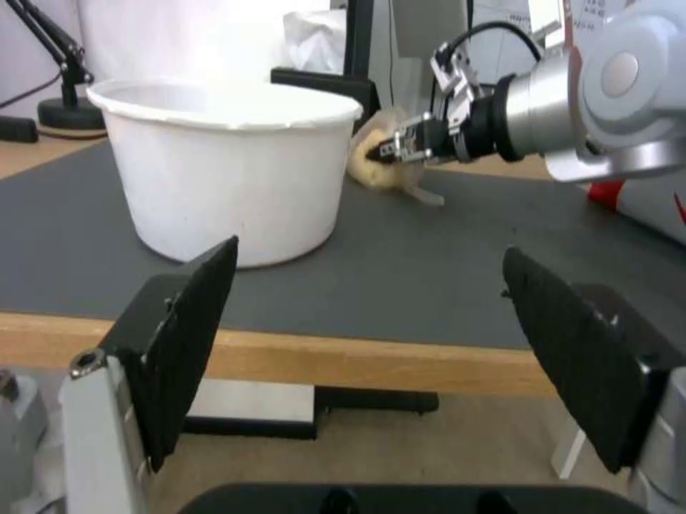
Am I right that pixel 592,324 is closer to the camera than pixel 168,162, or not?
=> Yes.
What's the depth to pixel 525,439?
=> 119.3 centimeters.
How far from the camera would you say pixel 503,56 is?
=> 268.2 centimeters.
